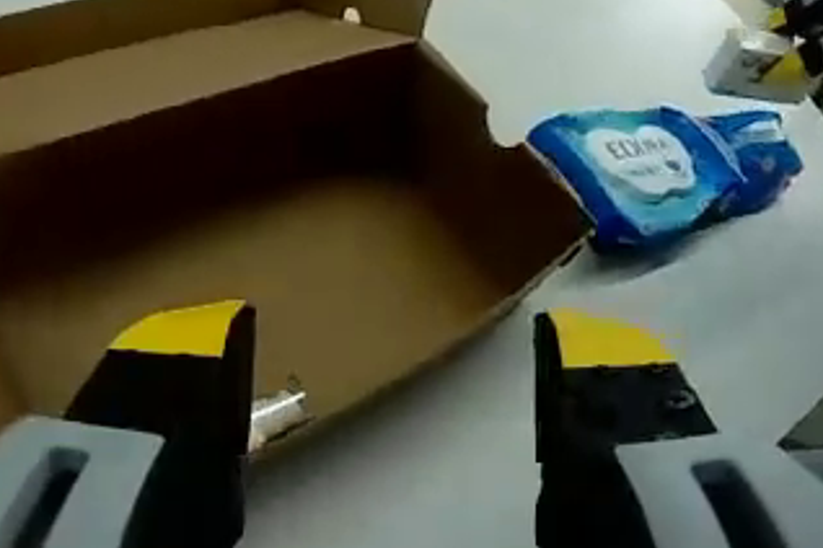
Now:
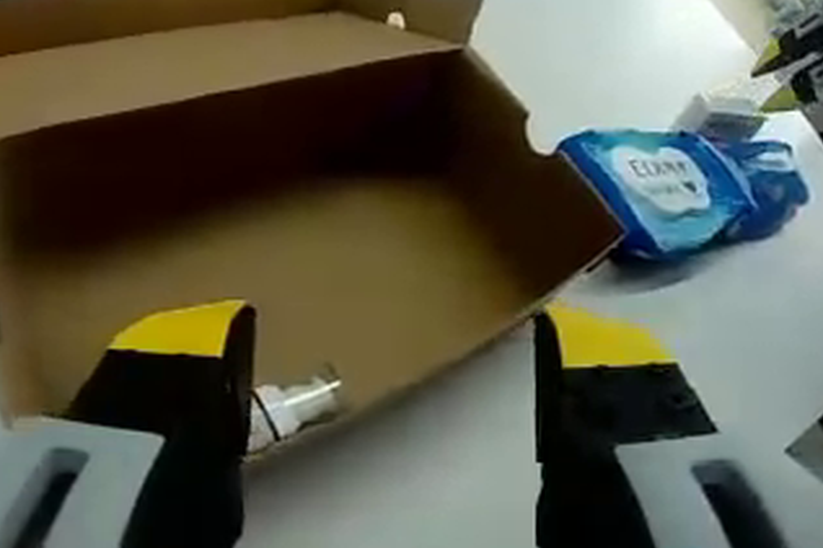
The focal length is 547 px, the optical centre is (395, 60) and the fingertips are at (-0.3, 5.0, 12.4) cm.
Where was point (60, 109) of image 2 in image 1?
[19, 136]
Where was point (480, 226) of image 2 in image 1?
[445, 223]
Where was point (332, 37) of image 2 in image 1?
[287, 38]
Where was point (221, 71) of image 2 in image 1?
[176, 83]
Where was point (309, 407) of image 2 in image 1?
[273, 420]
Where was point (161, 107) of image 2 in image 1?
[117, 125]
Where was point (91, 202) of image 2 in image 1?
[51, 226]
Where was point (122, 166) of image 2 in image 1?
[77, 188]
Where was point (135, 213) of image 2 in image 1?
[97, 233]
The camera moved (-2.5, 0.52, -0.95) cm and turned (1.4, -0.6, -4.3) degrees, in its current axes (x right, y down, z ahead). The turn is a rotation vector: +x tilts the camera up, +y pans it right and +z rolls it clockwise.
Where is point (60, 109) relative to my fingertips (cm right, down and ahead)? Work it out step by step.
Same point in image 1: (19, 136)
Lens distortion: too large to triangulate
Estimated depth: about 21.8 cm
Right of the camera: about -15.5 cm
Down from the camera: about 2.3 cm
Offset = (right, down, depth) - fingertips = (-15.5, 2.3, 21.8) - (-0.3, 5.0, 12.4) = (-15.2, -2.7, 9.4) cm
Is that point where the fingertips would close? no
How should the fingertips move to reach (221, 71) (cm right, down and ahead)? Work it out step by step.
Same point in image 1: (176, 83)
Lens distortion: too large to triangulate
Estimated depth: about 28.2 cm
Right of the camera: about -9.3 cm
Down from the camera: about 0.6 cm
Offset = (right, down, depth) - fingertips = (-9.3, 0.6, 28.2) - (-0.3, 5.0, 12.4) = (-9.0, -4.4, 15.8) cm
Is that point where the fingertips would close? no
